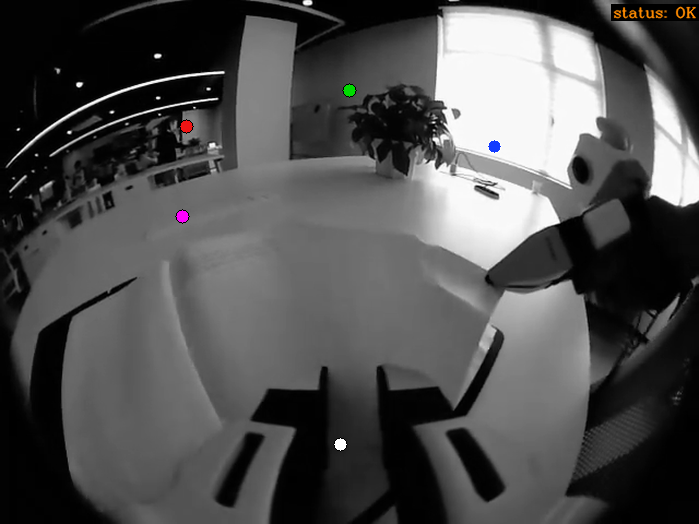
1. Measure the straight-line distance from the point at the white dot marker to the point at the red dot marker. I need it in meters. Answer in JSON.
{"result_m": 7.25}
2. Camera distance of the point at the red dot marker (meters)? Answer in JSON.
{"result_m": 4.27}
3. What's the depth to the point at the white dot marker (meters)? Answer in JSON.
{"result_m": 0.09}
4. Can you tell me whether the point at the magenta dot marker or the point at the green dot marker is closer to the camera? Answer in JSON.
{"result": "point at the magenta dot marker"}
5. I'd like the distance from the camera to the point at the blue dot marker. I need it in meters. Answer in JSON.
{"result_m": 1.67}
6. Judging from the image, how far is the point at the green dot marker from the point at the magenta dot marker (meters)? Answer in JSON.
{"result_m": 3.02}
